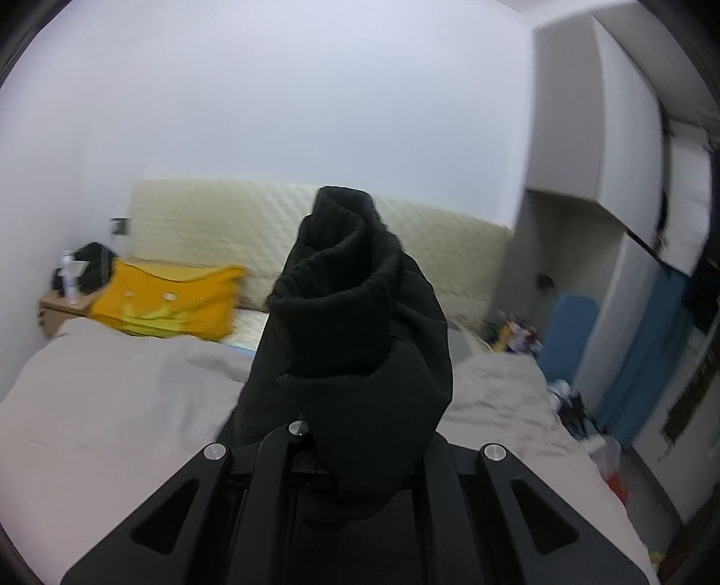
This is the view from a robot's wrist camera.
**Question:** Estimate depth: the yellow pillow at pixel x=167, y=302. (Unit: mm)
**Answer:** 863 mm

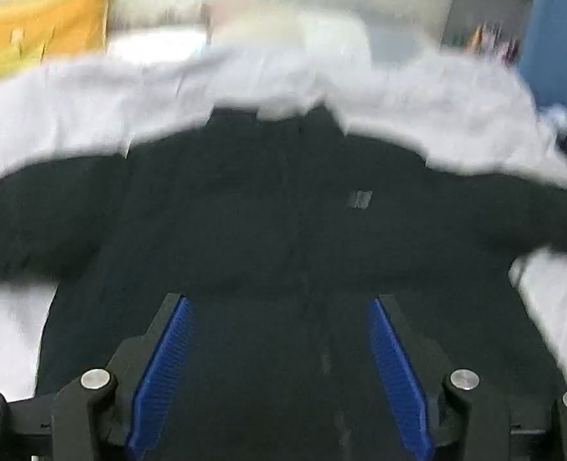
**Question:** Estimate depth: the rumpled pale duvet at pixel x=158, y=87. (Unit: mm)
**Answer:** 677 mm

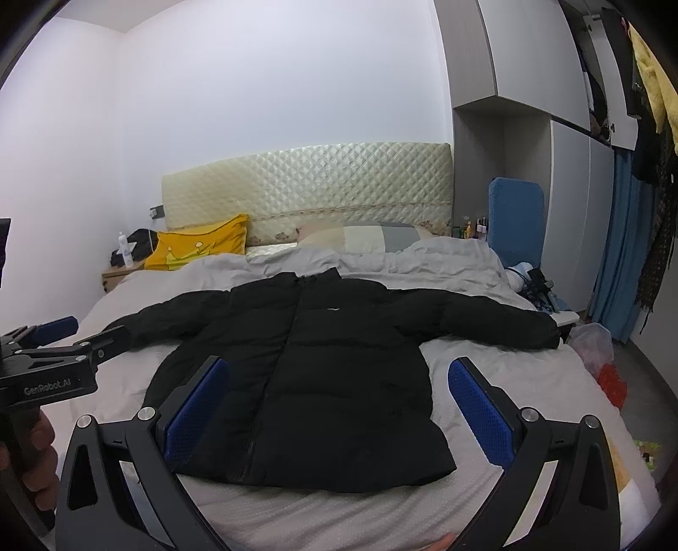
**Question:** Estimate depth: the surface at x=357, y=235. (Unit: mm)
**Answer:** 1137 mm

